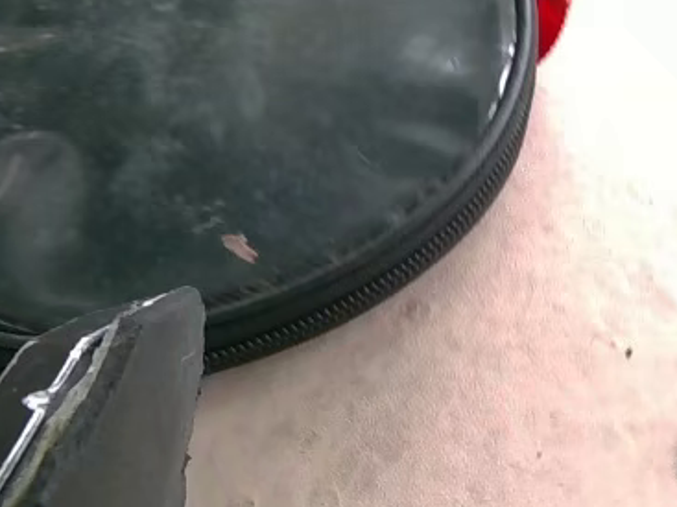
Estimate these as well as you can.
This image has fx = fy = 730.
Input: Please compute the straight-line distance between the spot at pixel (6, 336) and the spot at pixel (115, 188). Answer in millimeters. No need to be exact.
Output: Approx. 37 mm.
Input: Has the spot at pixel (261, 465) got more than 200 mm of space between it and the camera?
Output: No.
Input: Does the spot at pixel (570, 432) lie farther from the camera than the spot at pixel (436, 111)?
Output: No.
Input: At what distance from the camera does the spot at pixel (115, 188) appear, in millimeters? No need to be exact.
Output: Approx. 158 mm.
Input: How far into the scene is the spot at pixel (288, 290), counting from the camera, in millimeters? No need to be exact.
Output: Approx. 143 mm.
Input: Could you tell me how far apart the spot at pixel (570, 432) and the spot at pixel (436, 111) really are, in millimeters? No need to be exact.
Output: Approx. 74 mm.
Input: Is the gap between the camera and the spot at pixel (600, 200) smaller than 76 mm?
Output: No.
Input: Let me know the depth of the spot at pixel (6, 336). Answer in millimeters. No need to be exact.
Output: Approx. 141 mm.
